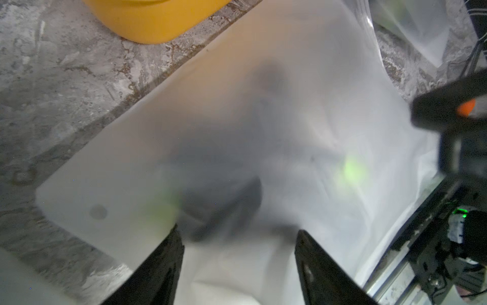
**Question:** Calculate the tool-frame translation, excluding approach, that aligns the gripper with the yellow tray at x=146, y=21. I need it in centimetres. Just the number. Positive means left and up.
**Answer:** (6.3, 10.5)

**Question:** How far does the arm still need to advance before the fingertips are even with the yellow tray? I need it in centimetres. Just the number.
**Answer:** 7.4

